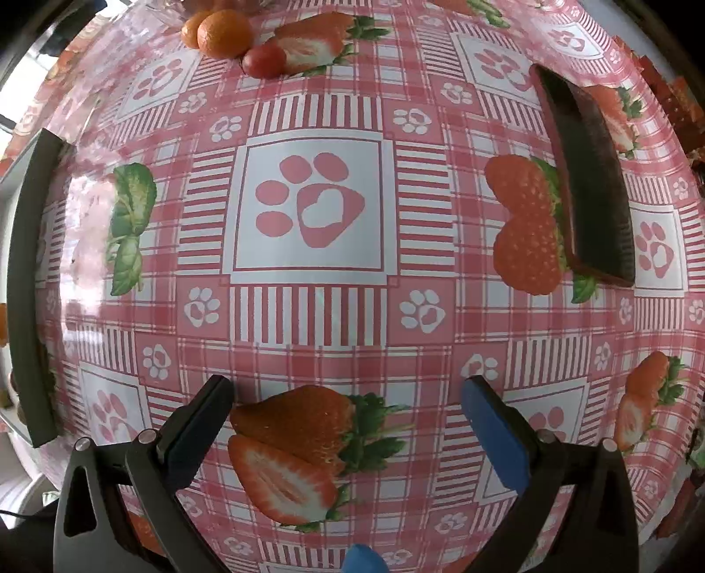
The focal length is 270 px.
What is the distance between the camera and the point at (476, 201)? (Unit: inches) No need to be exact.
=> Somewhere near 4 inches.
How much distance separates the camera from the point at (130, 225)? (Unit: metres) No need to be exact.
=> Looks like 0.11 metres.
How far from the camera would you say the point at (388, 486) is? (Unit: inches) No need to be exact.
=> Estimated at 4 inches.
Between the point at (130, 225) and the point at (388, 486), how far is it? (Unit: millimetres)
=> About 198 millimetres, straight-line.
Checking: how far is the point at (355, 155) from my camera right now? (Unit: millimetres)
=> About 114 millimetres from the camera.
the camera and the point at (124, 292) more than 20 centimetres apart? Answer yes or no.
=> No
